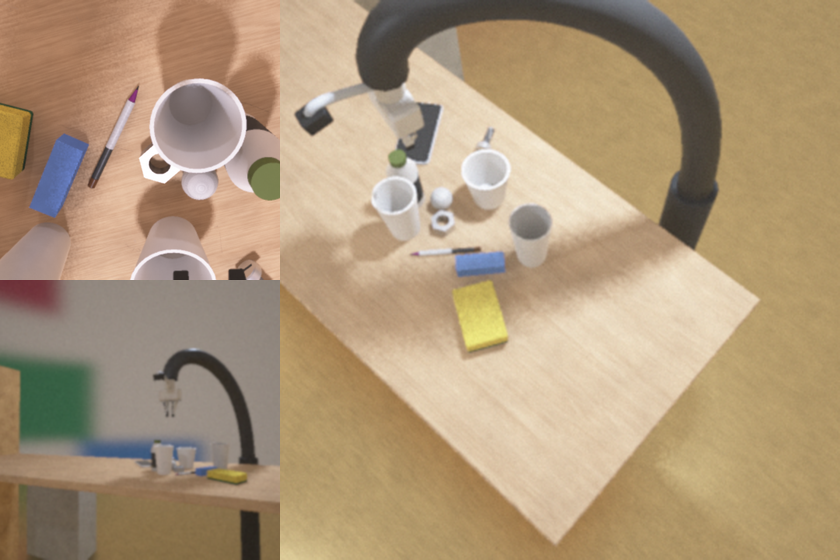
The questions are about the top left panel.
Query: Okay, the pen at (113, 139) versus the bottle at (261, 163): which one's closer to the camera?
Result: Pretty sure it's the bottle.
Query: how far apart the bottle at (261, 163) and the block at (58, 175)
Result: Roughly 0.213 m.
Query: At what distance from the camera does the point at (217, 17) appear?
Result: It's about 0.325 m away.
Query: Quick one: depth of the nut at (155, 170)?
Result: 0.363 m, roughly.
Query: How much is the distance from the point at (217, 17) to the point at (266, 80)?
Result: About 0.082 m apart.
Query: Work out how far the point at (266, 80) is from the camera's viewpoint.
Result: 0.337 m from the camera.
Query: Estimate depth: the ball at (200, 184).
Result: Roughly 0.334 m.
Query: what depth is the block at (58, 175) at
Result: Approximately 0.359 m.
